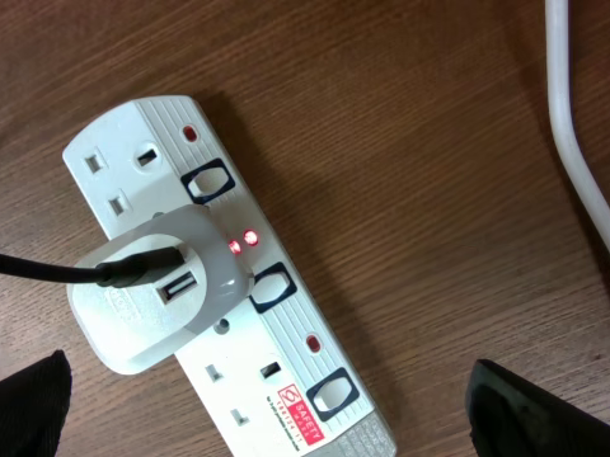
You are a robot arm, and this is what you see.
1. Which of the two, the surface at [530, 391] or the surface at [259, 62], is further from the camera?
The surface at [259, 62]
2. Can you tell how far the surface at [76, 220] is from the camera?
204 millimetres
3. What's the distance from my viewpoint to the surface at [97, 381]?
206 millimetres
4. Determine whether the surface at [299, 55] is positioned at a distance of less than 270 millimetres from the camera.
Yes
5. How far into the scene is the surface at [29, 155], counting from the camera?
204 millimetres
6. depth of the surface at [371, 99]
198 millimetres
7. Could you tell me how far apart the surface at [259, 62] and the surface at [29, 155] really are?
130 millimetres
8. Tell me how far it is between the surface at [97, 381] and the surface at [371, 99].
199 millimetres
